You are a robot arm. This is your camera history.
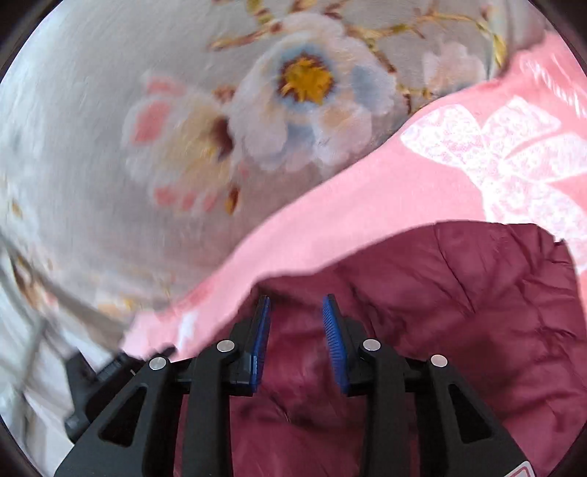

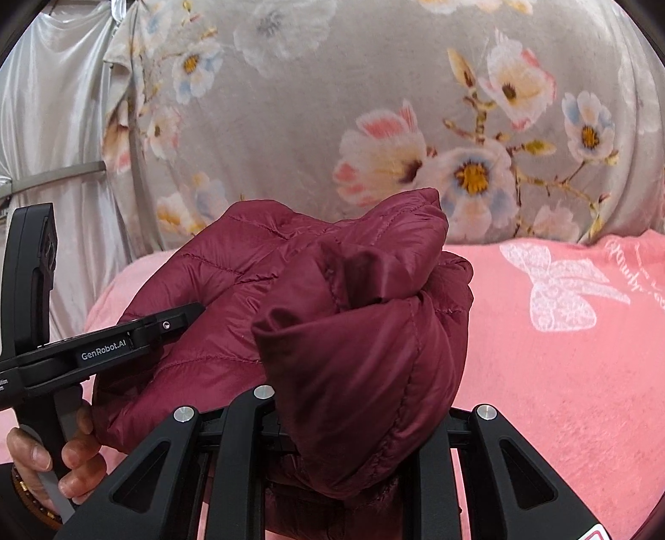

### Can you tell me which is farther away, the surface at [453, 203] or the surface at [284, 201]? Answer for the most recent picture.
The surface at [284, 201].

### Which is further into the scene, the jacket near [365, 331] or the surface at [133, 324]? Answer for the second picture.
The surface at [133, 324].

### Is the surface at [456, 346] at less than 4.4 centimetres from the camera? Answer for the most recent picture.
No.

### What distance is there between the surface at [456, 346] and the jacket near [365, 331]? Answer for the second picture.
4.8 centimetres.

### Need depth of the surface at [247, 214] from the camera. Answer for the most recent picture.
22.5 centimetres.

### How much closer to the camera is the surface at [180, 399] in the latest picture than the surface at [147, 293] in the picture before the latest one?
37.6 centimetres.

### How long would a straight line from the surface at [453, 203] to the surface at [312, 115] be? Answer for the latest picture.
30.9 centimetres.

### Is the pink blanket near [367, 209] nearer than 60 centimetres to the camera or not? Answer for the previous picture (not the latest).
Yes.

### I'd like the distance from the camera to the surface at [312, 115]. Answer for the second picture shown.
41.4 centimetres.

